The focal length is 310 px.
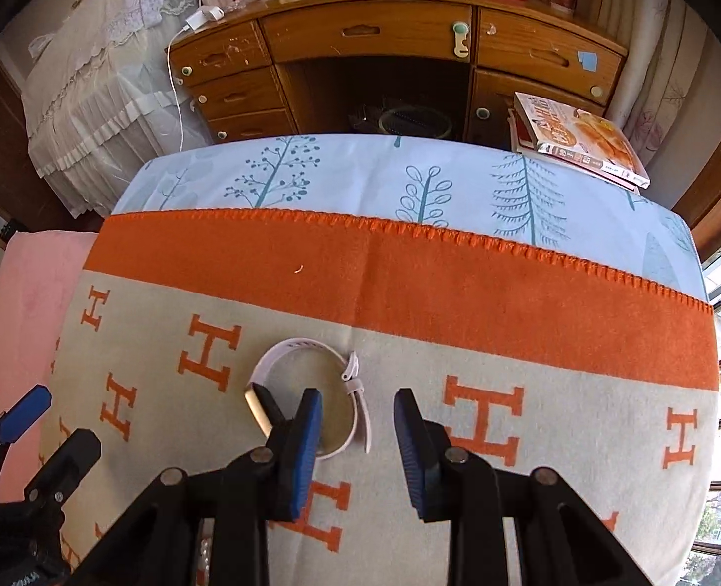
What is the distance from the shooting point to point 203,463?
0.150m

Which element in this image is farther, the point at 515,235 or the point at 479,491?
the point at 515,235

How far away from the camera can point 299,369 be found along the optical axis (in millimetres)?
168

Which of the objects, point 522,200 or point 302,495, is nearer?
point 302,495

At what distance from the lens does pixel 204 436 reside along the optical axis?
15.8 cm

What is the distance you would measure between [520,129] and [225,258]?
19.93 inches

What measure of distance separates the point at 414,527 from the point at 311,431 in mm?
93

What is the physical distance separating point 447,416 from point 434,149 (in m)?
0.205

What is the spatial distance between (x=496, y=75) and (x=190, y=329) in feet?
2.433

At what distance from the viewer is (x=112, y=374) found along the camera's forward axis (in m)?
0.186

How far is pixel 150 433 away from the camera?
6.37 inches

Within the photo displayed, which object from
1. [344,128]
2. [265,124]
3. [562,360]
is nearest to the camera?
[562,360]

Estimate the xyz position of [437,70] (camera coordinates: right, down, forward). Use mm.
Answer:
(183, -538, 569)

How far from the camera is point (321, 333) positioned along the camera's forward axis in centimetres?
17.6

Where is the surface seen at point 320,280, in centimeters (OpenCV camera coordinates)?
(-2.5, -0.8, 19.0)

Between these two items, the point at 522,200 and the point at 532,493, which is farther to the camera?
the point at 522,200

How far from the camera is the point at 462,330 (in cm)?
16.5

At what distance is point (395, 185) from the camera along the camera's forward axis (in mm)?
218

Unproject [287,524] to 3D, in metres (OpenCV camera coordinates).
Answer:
(-0.041, 0.128, 0.130)

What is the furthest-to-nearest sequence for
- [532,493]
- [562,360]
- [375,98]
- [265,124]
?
[265,124] > [375,98] > [562,360] > [532,493]

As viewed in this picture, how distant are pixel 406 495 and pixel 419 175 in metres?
0.215

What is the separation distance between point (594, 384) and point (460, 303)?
101mm

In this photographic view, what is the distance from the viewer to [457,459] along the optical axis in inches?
2.88
